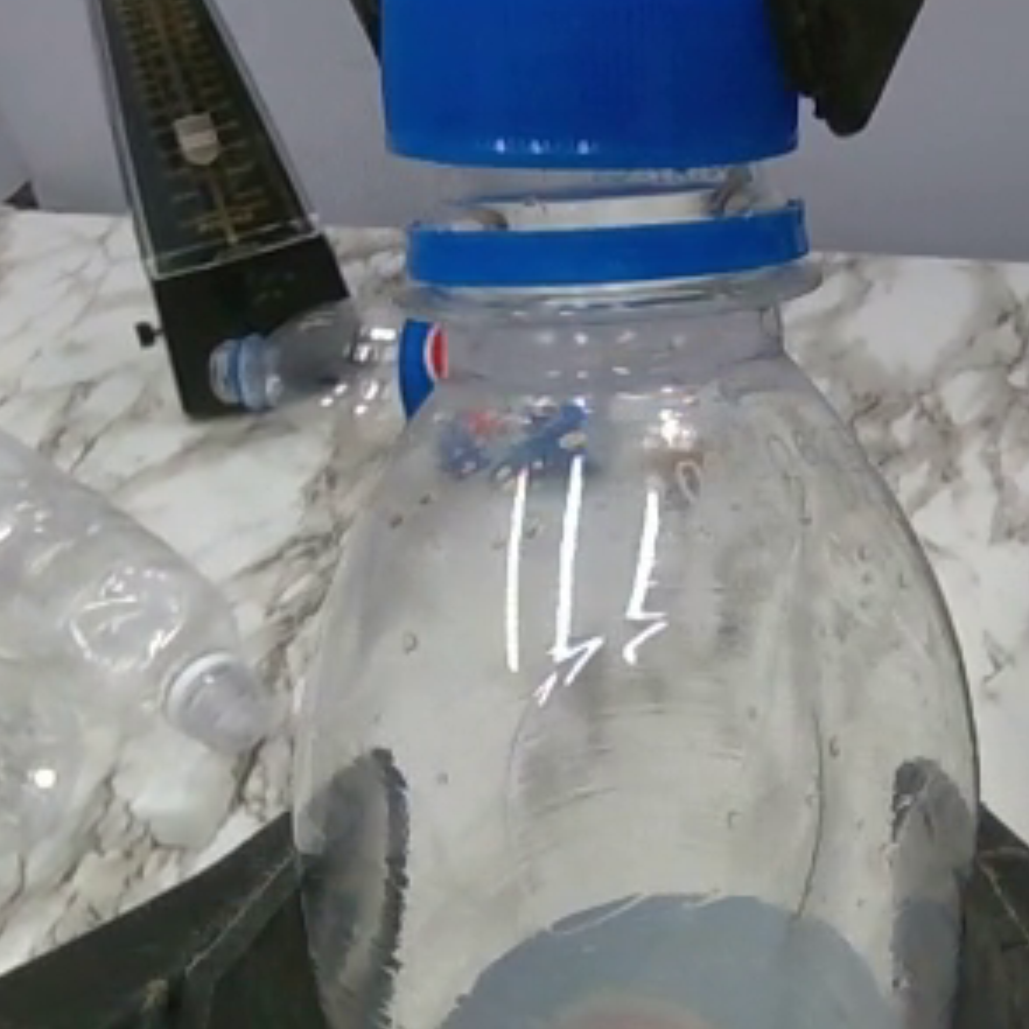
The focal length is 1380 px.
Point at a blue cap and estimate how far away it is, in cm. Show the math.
Location: (617, 57)
Endpoints: (383, 57), (778, 57)
Apparent span = 778 - 383 = 395 px
True span ≈ 2.7 cm
Depth = focal length × true span / apparent span = 1380 × 2.7 / 395 = 9.4 cm
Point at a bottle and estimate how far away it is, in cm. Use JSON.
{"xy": [635, 740], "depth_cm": 9.2}
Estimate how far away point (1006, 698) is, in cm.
47.3
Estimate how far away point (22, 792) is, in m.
0.425
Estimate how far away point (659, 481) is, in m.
0.095
